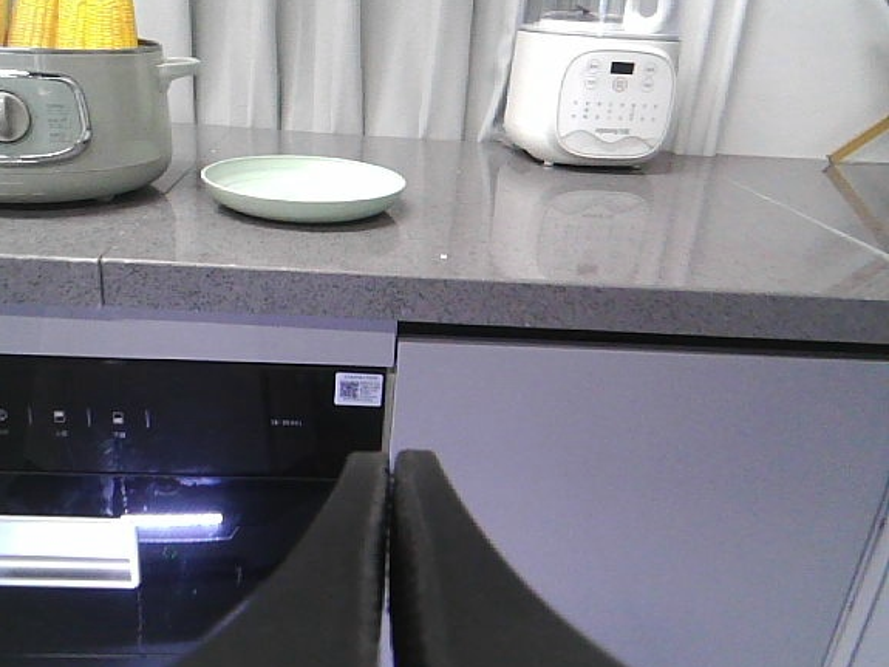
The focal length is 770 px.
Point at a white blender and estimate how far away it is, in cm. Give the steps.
Location: (591, 92)
Edges: (514, 60), (674, 69)
Apparent size = sqrt((674 - 514)**2 + (69 - 60)**2) = 160 px
True size ~ 20.7 cm
Depth = focal length * true size / apparent size = 770 * 20.7 / 160 = 99.6 cm
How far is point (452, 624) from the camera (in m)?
0.072
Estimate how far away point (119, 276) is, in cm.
58.4
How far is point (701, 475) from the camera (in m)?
0.732
